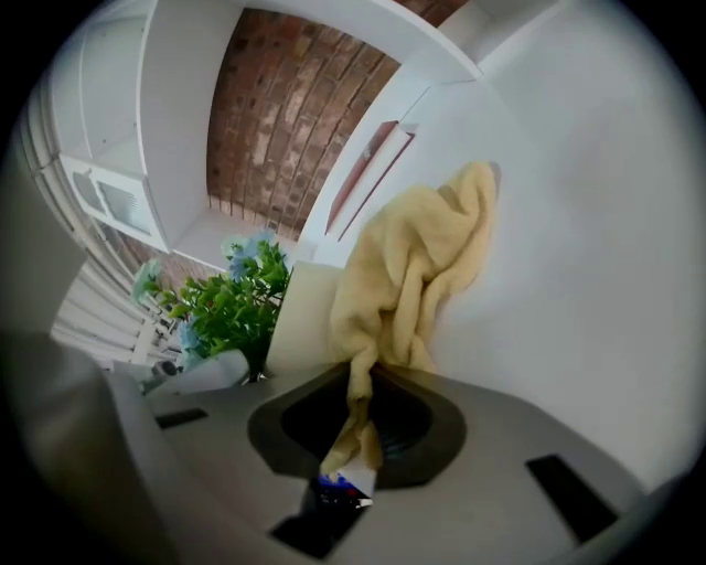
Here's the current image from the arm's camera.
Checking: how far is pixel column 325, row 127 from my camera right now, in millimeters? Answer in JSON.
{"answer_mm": 388}
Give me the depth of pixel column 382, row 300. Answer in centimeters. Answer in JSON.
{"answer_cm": 11.4}
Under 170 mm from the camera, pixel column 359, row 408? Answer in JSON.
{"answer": true}
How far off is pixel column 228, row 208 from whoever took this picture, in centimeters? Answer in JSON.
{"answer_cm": 61.5}
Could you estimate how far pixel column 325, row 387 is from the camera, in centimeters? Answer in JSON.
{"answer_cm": 7.5}
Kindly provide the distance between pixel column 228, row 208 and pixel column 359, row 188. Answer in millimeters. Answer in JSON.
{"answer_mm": 700}
